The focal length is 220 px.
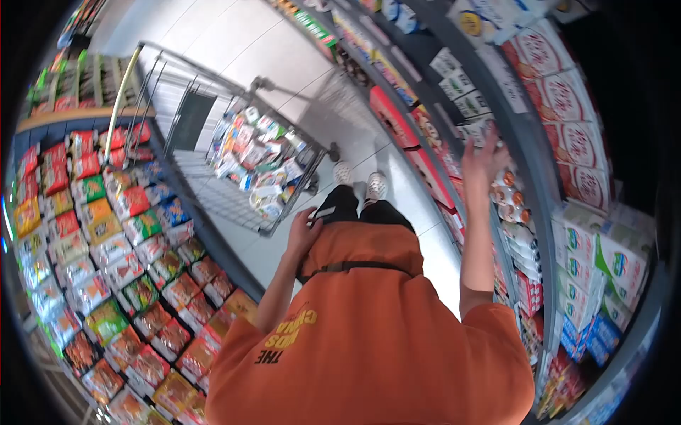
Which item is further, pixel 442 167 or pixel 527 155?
pixel 442 167

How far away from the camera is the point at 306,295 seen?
0.337 m

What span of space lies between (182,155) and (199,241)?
2.568 ft

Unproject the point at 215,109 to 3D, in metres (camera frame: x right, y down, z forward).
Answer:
(-0.535, -0.472, 0.762)

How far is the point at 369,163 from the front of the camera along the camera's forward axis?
51.44 inches

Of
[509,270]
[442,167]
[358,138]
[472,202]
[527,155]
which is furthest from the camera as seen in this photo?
[358,138]

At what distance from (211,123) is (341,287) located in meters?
0.904

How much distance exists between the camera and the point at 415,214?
1400 millimetres

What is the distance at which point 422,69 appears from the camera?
42.9 cm

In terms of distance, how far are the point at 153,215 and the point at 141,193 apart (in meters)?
0.209

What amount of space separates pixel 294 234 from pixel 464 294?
0.413m

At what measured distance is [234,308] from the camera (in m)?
1.358

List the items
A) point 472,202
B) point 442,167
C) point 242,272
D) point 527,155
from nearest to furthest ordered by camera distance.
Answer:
point 527,155 < point 472,202 < point 442,167 < point 242,272

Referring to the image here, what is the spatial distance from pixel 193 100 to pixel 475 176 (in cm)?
96.6

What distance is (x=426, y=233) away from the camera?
146.5 cm

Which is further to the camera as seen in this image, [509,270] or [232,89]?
[232,89]

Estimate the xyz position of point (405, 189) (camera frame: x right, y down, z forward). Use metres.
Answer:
(0.428, -0.178, 1.338)

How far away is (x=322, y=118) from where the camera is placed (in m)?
1.241

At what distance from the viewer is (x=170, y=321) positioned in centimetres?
95.2

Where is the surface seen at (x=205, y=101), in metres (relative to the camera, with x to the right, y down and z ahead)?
(-0.547, -0.481, 0.690)

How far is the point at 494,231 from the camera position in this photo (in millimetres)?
538

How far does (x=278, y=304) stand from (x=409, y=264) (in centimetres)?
29.1
